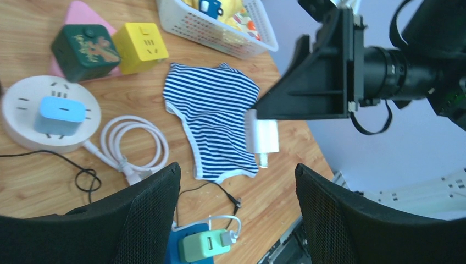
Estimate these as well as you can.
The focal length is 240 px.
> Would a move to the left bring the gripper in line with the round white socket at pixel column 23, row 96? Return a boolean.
true
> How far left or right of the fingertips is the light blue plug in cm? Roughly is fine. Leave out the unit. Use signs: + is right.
-20
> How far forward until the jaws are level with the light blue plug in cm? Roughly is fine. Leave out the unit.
9
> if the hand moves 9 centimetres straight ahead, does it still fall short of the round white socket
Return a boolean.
true
